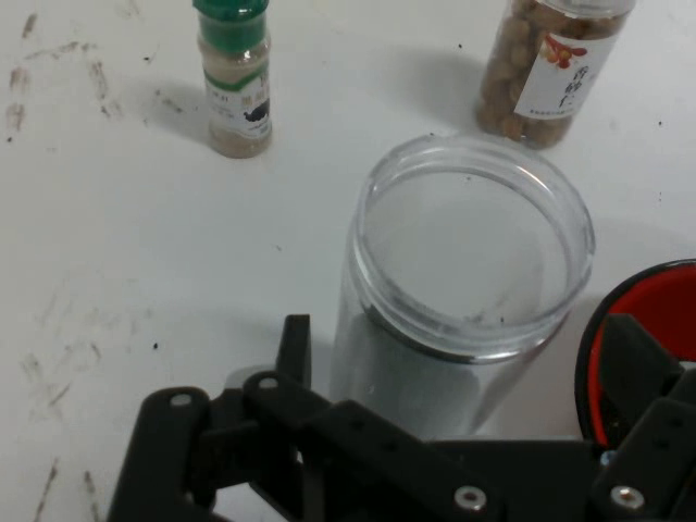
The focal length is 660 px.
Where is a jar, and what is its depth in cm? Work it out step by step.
Location: (476, 233)
Endpoints: (347, 237), (558, 331)
Size in the image = √((558 − 347)² + (331 − 237)²) = 231 px
True size ≈ 6.2 cm
Distance = focal length × true size ÷ size in the image = 660 × 6.2 ÷ 231 = 17.7 cm
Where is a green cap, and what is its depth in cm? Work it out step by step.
Location: (232, 30)
Endpoints: (200, 26), (264, 26)
Size in the image = 264 − 200 = 64 px
True size ≈ 3.1 cm
Distance = focal length × true size ÷ size in the image = 660 × 3.1 ÷ 64 = 32.0 cm
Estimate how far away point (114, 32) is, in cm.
44.0
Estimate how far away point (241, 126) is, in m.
0.37
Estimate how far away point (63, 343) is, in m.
0.33
